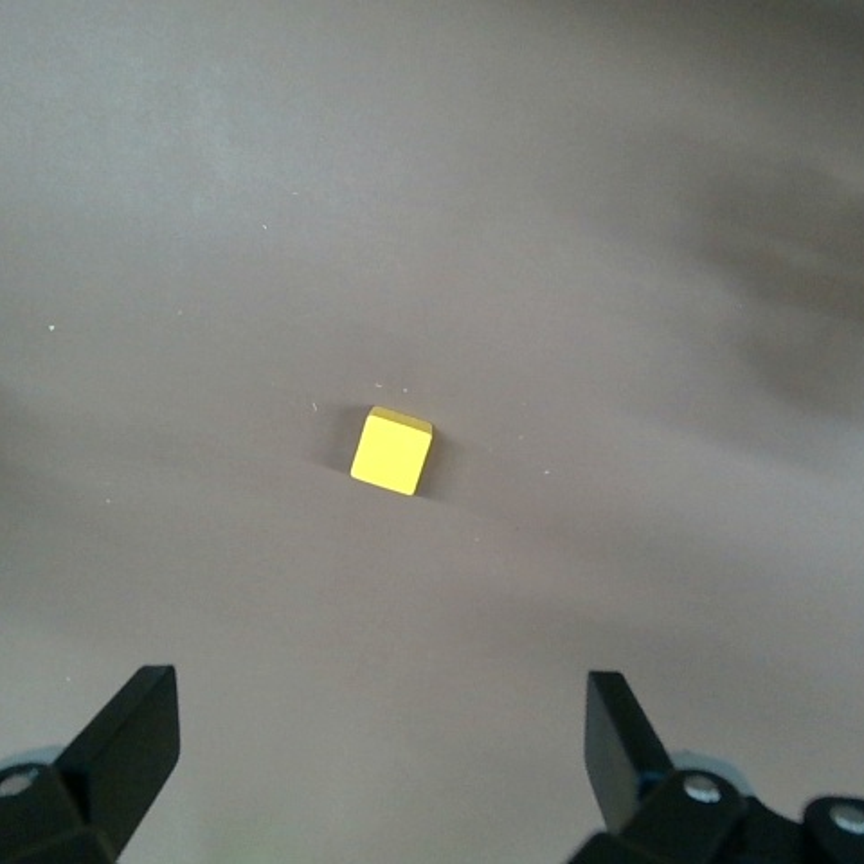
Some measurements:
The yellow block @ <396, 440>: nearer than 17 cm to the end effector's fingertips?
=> no
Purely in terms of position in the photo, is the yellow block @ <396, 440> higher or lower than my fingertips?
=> higher
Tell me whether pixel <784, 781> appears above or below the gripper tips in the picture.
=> below
